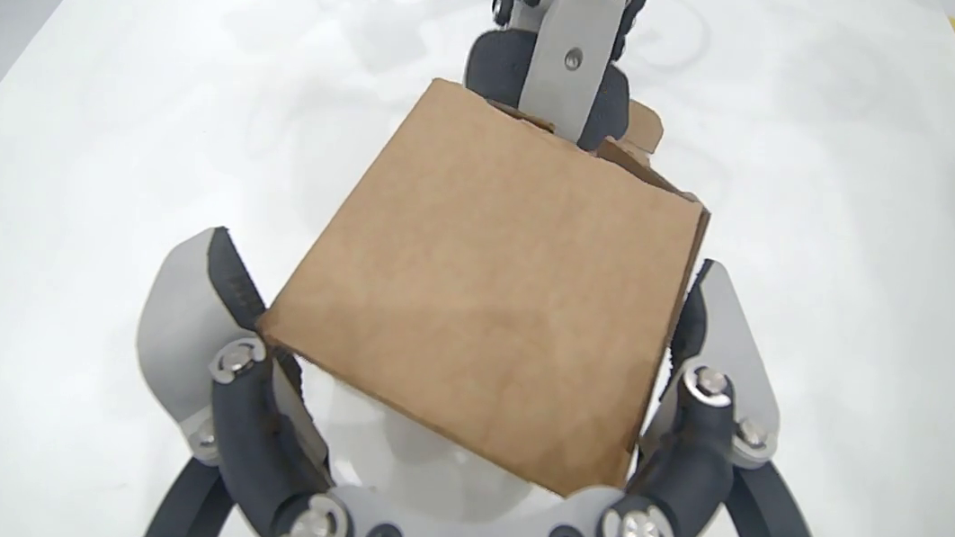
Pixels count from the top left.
Input: How much is the width of the carton @ (489, 299)?
Output: 8.2 cm
Input: How far away from the viewer does the carton @ (489, 299) sit?
Output: 9.4 cm
